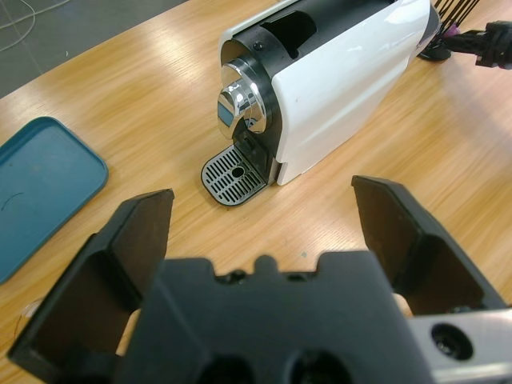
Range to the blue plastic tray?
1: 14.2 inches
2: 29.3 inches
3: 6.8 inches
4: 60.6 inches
1
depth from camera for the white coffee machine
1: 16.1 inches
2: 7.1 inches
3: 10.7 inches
2
